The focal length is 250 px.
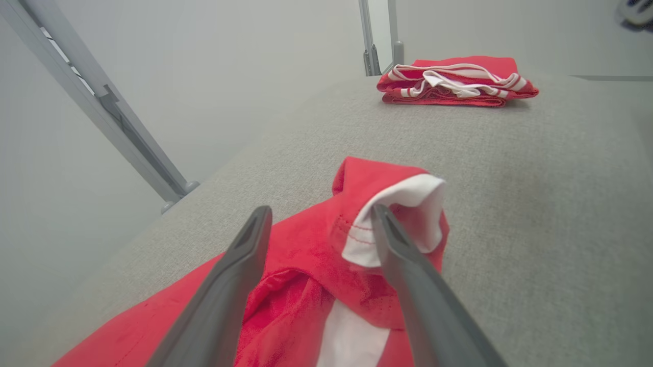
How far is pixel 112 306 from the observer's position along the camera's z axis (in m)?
0.219

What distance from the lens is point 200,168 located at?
641 millimetres

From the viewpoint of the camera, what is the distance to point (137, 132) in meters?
0.513

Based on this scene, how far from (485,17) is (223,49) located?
2.634ft

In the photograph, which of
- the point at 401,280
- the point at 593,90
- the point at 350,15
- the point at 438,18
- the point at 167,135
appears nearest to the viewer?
the point at 401,280

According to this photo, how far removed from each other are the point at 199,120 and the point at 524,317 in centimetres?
67.8

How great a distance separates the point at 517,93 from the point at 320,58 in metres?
0.745

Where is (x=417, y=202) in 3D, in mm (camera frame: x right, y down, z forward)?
(40, 4, 111)

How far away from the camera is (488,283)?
0.157 meters

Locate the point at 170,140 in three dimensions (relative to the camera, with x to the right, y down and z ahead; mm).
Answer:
(-357, -123, 566)

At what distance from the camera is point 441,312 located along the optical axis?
0.197 feet

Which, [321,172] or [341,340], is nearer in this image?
[341,340]

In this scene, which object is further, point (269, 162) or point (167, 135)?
point (167, 135)

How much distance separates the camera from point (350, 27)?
0.968 metres

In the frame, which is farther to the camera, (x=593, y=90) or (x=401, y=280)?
(x=593, y=90)

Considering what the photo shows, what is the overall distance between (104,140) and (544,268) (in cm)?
66.1

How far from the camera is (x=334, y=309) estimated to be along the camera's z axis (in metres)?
0.155

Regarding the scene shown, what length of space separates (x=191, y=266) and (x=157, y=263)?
0.048 m

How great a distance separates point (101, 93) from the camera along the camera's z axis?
1.478ft

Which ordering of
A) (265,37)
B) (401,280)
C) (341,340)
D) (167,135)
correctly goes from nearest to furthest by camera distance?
(401,280), (341,340), (167,135), (265,37)

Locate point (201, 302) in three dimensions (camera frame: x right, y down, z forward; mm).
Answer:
(-31, 27, 62)

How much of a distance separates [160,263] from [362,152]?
0.780ft

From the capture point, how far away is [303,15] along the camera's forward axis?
0.773m
